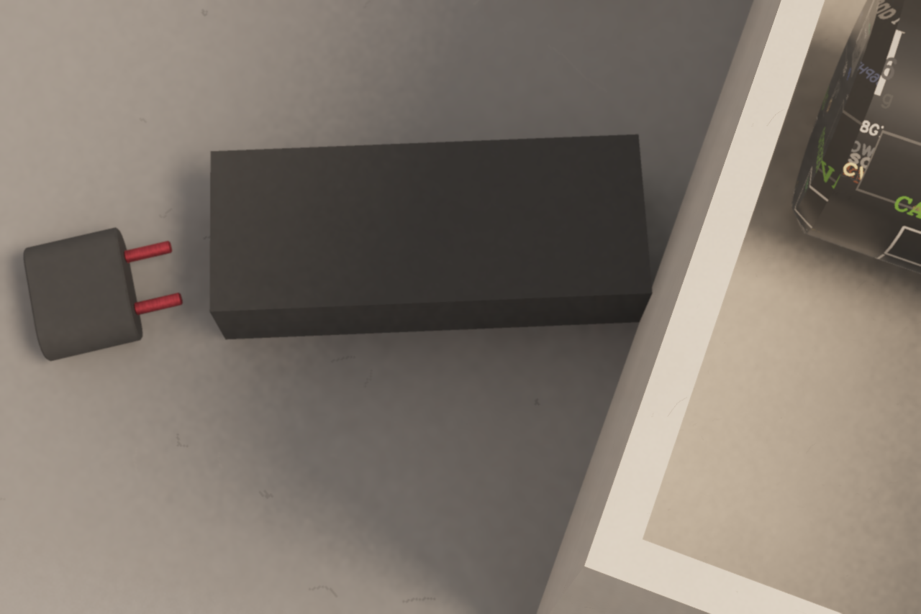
lens-to-plug at (88, 292) distance (centimetres) = 48
lens-to-pixel (360, 88) distance (centimetres) = 52
greater camera distance (pixel (514, 603), pixel (581, 524)) = pixel (514, 603)
camera-to-block at (428, 236) distance (centimetres) = 47
distance from camera to pixel (317, 264) (centimetres) = 46
